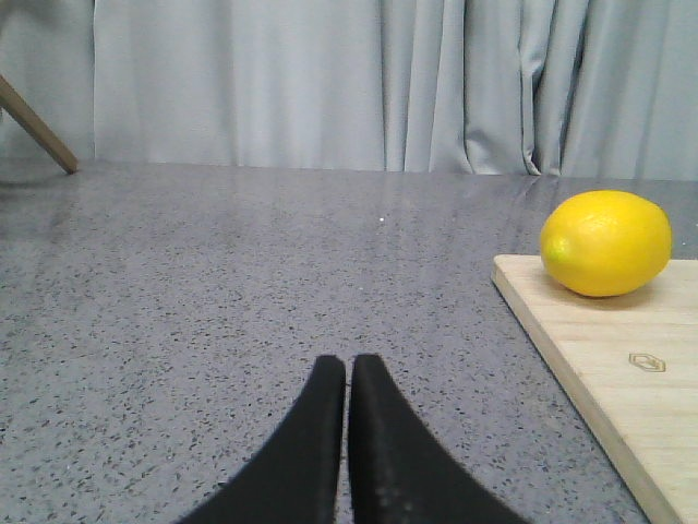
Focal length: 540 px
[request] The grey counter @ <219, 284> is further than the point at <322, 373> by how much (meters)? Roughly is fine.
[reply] About 0.28 m
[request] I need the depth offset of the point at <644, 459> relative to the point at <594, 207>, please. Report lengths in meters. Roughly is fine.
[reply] About -0.11 m
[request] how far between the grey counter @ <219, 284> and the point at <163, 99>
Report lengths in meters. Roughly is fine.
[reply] About 0.39 m
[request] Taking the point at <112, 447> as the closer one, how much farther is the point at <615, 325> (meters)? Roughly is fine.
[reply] About 0.08 m
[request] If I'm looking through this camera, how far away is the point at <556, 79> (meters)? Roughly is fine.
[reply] About 0.66 m
